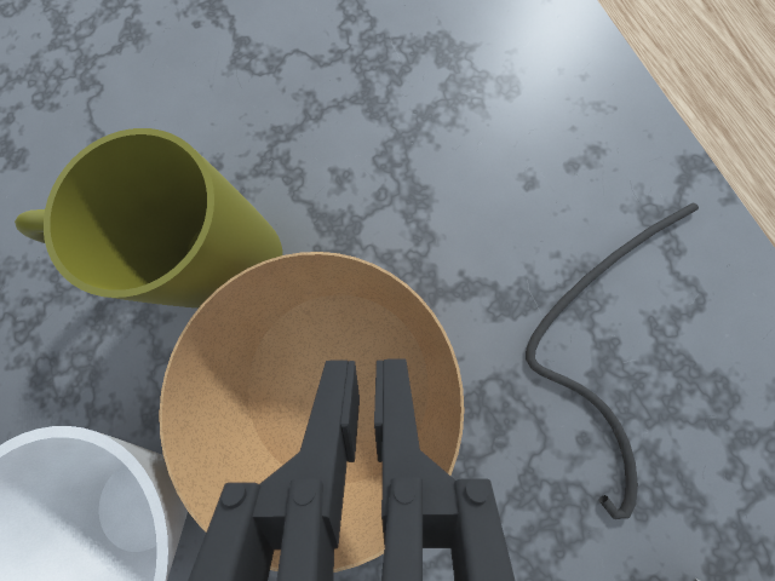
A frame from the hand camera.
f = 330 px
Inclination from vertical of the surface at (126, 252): 2 deg
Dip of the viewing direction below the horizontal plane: 80 deg
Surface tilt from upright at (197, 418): 6 deg
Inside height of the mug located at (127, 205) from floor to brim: 7.6 centimeters
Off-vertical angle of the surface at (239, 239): 2 deg
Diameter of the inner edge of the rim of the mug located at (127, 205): 6.4 centimeters
